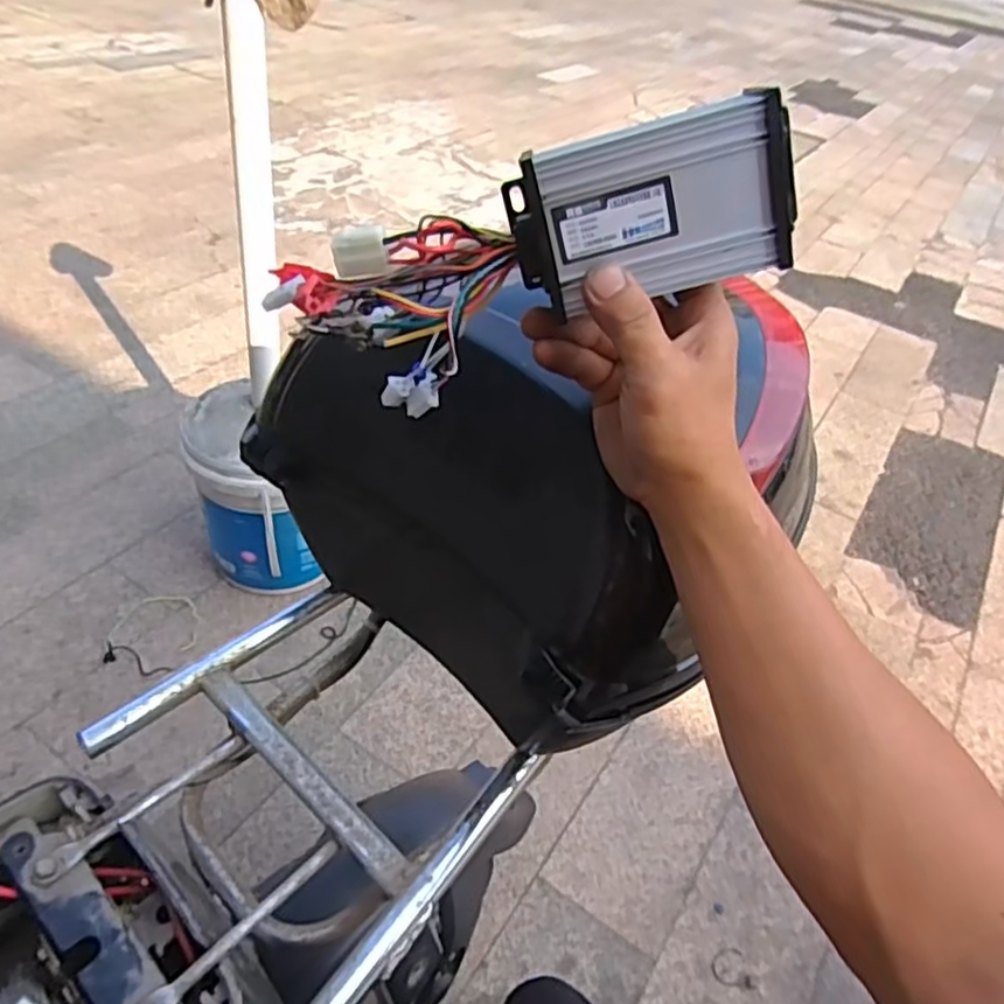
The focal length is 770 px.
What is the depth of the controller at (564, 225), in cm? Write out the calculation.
Edges: (266, 310), (782, 100)
Physical span ≈ 25.5 cm
Apparent span = √((782 − 266)² + (310 − 100)²) = 557 px
Depth = focal length × physical span / apparent span = 770 × 25.5 / 557 = 35.3 cm
